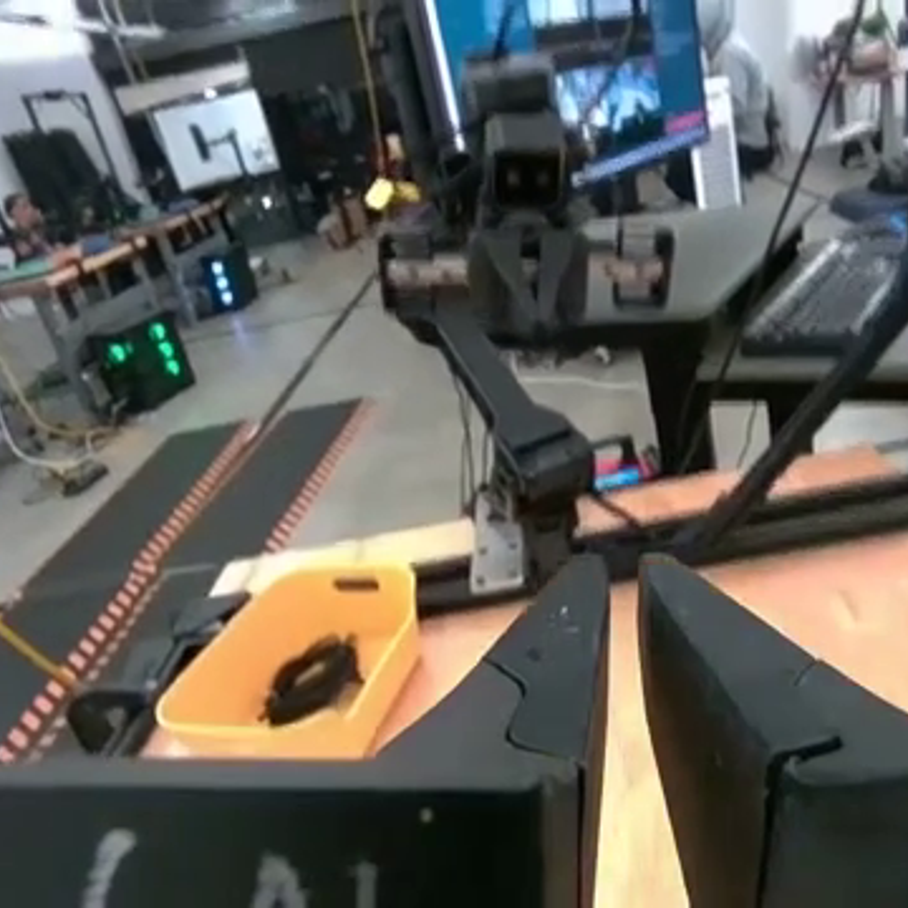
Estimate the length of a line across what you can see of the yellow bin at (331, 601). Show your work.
Physical size ≈ 17.3 cm
Edges: (192, 662), (417, 662)
Size in the image = 417 - 192 = 225 px
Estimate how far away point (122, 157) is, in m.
5.21
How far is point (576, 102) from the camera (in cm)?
116.0
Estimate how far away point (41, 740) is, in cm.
203.5
